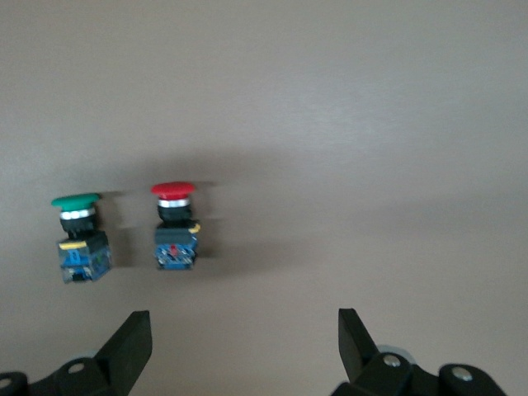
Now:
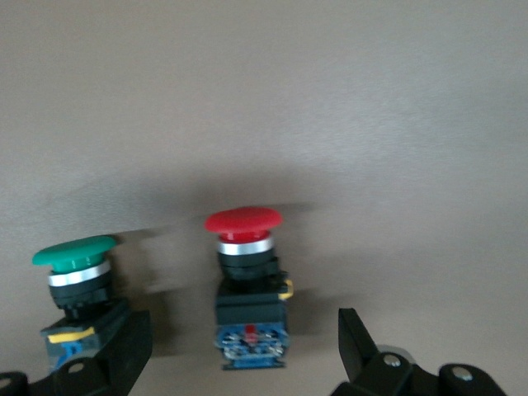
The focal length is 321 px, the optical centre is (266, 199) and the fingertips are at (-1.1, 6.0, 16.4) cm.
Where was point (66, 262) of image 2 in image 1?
[70, 206]
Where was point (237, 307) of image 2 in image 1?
[166, 235]
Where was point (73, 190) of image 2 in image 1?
[72, 164]
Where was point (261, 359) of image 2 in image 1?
[179, 264]
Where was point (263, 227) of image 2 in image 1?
[183, 192]
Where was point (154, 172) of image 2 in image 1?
[123, 157]
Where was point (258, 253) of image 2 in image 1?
[180, 207]
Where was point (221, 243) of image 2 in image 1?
[159, 200]
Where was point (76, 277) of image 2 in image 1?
[76, 214]
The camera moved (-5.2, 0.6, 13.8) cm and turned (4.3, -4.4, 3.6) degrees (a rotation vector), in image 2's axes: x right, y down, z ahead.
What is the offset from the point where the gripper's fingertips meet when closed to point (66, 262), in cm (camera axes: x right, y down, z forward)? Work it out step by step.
Same point in image 1: (70, 206)
Lens distortion: small
Corrected for the turn = (70, 206) rotated by (-4.3, 4.4, -3.6) degrees = (103, 240)
Shift in x = 103 - 66 = 37 px
Pixels from centre = 103 - 266 = -163 px
Depth = (focal length × move right - pixels from centre × move ahead) / shift = (321 × (-5.2) - (-163) × 13.8) / 37 = (-1669.2 - (-2249.4)) / 37 = 580.2 / 37 = 15.7 cm
Right of the camera = (x - centre x) × depth / focal length = (66 - 266) × 15.7 / 321 = -9.8 cm
Down from the camera = (y - centre y) × depth / focal length = (262 - 199) × 15.7 / 321 = 3.1 cm
From the fingertips = (right, down, depth) - fingertips = (-9.8, 3.1, 15.7) - (-1.1, 6.0, 16.4) = (-8.7, -2.9, -0.7) cm
Between the fingers? no
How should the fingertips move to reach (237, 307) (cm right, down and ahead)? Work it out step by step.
Same point in image 1: (166, 235)
Lens distortion: small
Corrected for the turn = (166, 235) rotated by (-4.3, 4.4, -3.6) degrees = (195, 264)
Shift in y = 264 - 307 = -43 px
Pixels from centre = 264 - 199 = 65 px
Depth = (focal length × move down - pixels from centre × move ahead) / shift = (321 × 0.6 - 65 × 13.8) / (-43) = (192.6 - 897) / (-43) = -704.4 / (-43) = 16.4 cm
Right of the camera = (x - centre x) × depth / focal length = (237 - 266) × 16.4 / 321 = -1.5 cm
Down from the camera = (y - centre y) × depth / focal length = (307 - 199) × 16.4 / 321 = 5.5 cm
From the fingertips = (right, down, depth) - fingertips = (-1.5, 5.5, 16.4) - (-1.1, 6.0, 16.4) = (-0.4, -0.5, 0.0) cm
Between the fingers? yes
